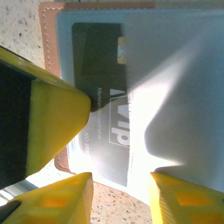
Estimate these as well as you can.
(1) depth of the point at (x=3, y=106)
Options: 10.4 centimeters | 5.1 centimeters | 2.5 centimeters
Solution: 5.1 centimeters
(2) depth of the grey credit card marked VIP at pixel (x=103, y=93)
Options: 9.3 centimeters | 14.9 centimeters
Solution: 9.3 centimeters
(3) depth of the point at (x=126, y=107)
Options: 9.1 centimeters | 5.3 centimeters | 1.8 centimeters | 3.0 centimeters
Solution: 9.1 centimeters
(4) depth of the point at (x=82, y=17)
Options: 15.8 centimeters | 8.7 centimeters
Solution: 8.7 centimeters
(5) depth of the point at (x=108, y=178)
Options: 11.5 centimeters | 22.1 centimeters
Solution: 11.5 centimeters
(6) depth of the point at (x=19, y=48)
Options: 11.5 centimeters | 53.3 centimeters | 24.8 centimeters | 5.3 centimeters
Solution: 11.5 centimeters
